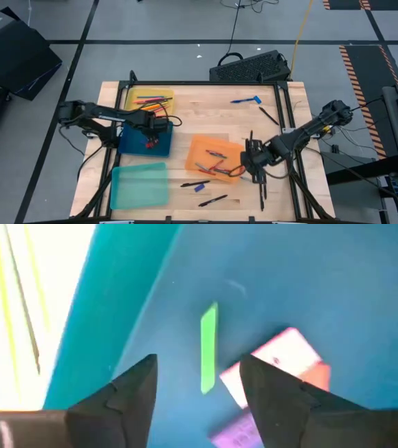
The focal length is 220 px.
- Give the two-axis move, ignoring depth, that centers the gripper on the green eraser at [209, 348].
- right 6 millimeters and up 3 millimeters
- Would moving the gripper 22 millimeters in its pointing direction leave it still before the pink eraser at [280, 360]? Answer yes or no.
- no
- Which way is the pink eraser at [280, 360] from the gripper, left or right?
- right
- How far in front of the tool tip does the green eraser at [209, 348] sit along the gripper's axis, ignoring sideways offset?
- 14 millimeters
